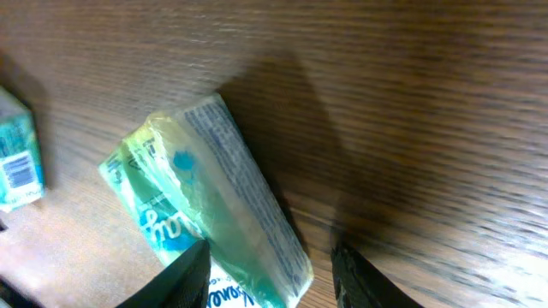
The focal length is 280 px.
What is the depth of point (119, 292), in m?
0.22
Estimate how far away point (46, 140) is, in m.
0.17
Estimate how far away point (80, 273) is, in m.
0.25
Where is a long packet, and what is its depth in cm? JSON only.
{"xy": [180, 170], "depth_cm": 7.8}
